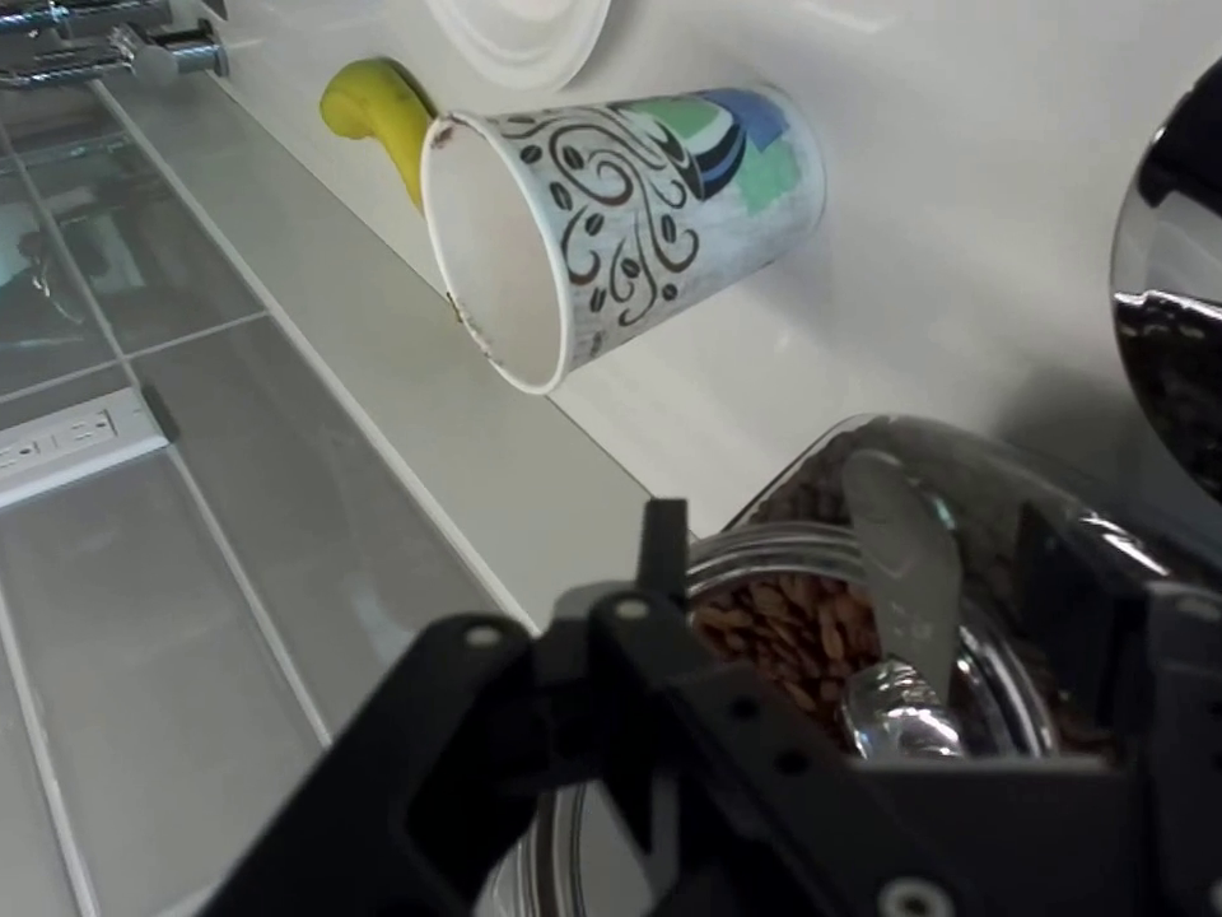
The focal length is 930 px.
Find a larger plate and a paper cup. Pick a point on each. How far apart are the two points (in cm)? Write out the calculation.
Larger plate: pixel (526, 40), depth ~ 42.2 cm
Paper cup: pixel (611, 208), depth ~ 26.5 cm
Offset across the image ~ 12.9 cm
Depth offset = 42.2 - 26.5 = 15.7 cm
Total distance = sqrt(offset across the image**2 + depth offset**2) = sqrt(12.9**2 + 15.7**2) = 20.3 cm
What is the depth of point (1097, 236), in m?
0.246
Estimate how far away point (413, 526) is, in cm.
51.5
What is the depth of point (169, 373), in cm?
62.2
